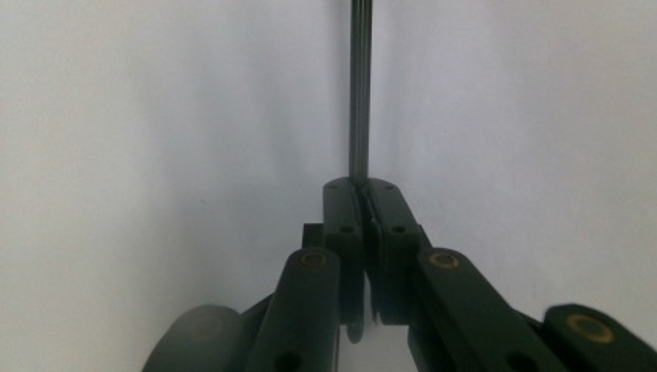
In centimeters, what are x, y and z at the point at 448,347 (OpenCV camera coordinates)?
(2.0, 2.6, 5.4)

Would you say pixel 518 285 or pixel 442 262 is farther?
pixel 518 285

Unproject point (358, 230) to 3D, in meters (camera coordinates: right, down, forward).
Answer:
(0.007, 0.010, 0.078)

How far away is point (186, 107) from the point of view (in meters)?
0.12

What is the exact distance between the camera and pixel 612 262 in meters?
0.11

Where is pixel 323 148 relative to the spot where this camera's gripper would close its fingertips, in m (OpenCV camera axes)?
(-0.011, -0.022, 0.007)

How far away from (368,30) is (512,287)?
10.1cm

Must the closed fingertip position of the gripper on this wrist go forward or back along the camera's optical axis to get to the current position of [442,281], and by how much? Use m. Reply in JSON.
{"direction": "back", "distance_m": 0.049}

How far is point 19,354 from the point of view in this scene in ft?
0.43

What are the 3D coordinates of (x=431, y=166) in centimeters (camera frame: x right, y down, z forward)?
(3.6, -0.7, 11.7)

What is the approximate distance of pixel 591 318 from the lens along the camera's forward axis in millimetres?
55

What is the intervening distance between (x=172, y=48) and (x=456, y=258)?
0.385 feet

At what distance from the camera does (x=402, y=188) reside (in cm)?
11.8

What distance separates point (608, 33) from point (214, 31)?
0.13m

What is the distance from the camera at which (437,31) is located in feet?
0.38

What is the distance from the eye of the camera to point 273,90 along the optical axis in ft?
0.39

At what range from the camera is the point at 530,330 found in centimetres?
5.0

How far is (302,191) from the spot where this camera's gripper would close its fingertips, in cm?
2.1

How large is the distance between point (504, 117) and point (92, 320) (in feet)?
0.56

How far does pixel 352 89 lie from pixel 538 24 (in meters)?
0.07

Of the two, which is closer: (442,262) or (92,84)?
(442,262)

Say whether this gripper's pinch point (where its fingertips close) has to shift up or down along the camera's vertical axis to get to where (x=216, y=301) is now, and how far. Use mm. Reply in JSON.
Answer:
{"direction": "down", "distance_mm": 35}

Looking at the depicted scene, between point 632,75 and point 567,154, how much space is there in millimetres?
33

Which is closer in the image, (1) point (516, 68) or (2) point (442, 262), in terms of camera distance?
(2) point (442, 262)

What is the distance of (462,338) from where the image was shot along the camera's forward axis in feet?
0.16
